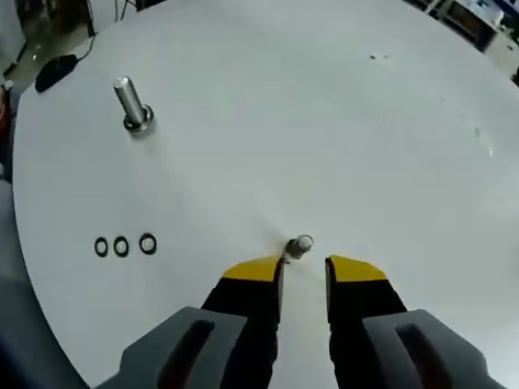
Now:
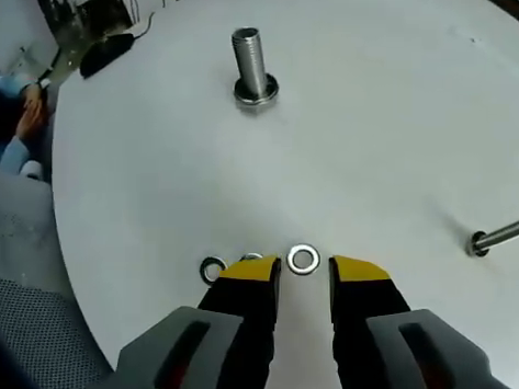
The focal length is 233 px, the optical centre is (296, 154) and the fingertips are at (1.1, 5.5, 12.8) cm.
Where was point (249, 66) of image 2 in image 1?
[128, 104]
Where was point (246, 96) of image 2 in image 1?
[132, 125]
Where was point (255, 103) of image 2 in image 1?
[137, 130]
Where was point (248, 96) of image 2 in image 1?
[133, 125]
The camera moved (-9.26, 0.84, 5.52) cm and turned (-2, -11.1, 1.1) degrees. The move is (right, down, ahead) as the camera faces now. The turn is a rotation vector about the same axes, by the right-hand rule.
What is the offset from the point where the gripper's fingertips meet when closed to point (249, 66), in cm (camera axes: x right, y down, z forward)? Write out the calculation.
Same point in image 1: (128, 104)
Lens distortion: too large to triangulate
Estimated depth ≈ 14.8 cm
Right of the camera ≈ -3.2 cm
Down from the camera ≈ -6.0 cm
From the fingertips = (right, down, depth) - fingertips = (-3.2, -6.0, 14.8) - (1.1, 5.5, 12.8) = (-4.3, -11.5, 2.0) cm
If I closed now, would that point be between the fingertips? no
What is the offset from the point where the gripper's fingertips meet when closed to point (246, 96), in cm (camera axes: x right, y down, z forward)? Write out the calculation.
Same point in image 1: (132, 125)
Lens distortion: too large to triangulate
Estimated depth ≈ 17.0 cm
Right of the camera ≈ -3.8 cm
Down from the camera ≈ -4.4 cm
From the fingertips = (right, down, depth) - fingertips = (-3.8, -4.4, 17.0) - (1.1, 5.5, 12.8) = (-4.9, -9.9, 4.2) cm
If I closed now, would that point be between the fingertips? no
